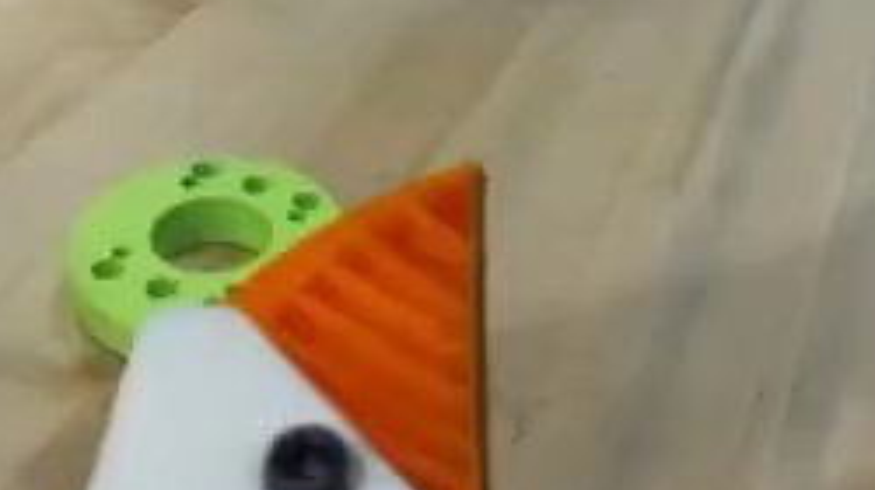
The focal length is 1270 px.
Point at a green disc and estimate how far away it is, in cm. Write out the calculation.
Location: (190, 225)
Edge pixels: (71, 298), (292, 170)
Size in pixels = sqrt((292 - 71)**2 + (298 - 170)**2) = 255 px
Real size ~ 8.5 cm
Depth = focal length * real size / size in pixels = 1270 * 8.5 / 255 = 42.3 cm
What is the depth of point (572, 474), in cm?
36.2
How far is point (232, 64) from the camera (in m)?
0.523
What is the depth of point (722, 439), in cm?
37.8
